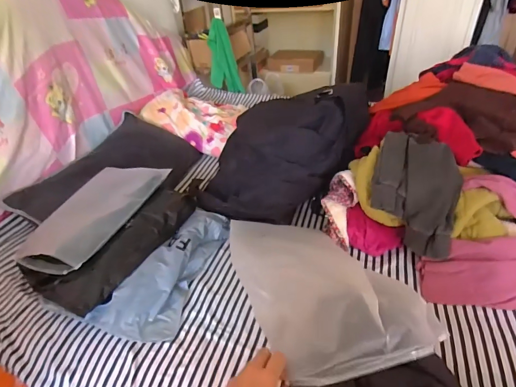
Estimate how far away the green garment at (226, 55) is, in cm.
169.2
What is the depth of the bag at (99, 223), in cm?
89.0
